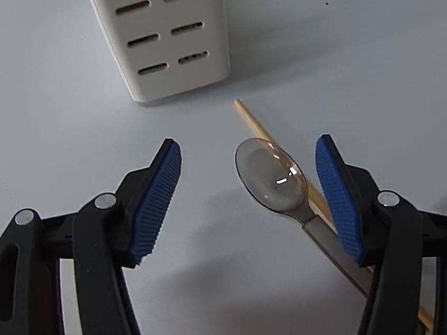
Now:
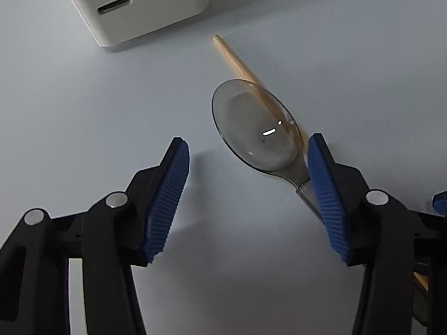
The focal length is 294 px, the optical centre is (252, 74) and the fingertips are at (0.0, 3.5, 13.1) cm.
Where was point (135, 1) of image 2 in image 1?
[171, 66]
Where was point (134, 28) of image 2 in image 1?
[166, 88]
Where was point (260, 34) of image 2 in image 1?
[276, 99]
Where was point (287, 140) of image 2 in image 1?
[296, 187]
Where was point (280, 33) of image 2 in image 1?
[292, 99]
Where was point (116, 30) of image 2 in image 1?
[150, 88]
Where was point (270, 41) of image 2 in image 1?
[285, 106]
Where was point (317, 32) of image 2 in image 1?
[324, 99]
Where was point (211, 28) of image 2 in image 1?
[232, 92]
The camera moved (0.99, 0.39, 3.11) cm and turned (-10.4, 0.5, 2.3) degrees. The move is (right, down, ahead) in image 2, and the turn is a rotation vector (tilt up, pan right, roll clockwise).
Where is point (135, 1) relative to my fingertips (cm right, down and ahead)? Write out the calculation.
Match in image 1: (171, 66)
Lens distortion: too large to triangulate
Depth by eye ≈ 16.3 cm
Right of the camera ≈ -7.0 cm
Down from the camera ≈ -4.4 cm
Offset = (right, down, depth) − fingertips = (-7.0, -4.4, 16.3) − (0.0, 3.5, 13.1) = (-7.0, -7.9, 3.2) cm
Between the fingers? no
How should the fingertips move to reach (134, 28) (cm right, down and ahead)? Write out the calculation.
Match in image 1: (166, 88)
Lens distortion: too large to triangulate
Depth by eye ≈ 17.9 cm
Right of the camera ≈ -7.7 cm
Down from the camera ≈ -3.0 cm
Offset = (right, down, depth) − fingertips = (-7.7, -3.0, 17.9) − (0.0, 3.5, 13.1) = (-7.7, -6.5, 4.8) cm
Between the fingers? no
